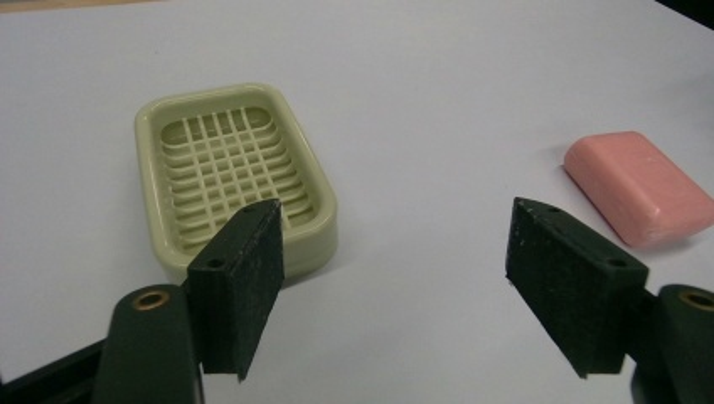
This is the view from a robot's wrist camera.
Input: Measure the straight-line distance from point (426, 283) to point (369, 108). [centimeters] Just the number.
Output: 14.4
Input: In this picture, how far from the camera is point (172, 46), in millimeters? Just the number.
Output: 301
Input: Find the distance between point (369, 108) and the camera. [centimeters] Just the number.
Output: 27.6
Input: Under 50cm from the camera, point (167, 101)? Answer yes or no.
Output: Yes.
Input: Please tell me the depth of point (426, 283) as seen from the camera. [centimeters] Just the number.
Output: 19.2
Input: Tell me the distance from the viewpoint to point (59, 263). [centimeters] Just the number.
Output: 17.9
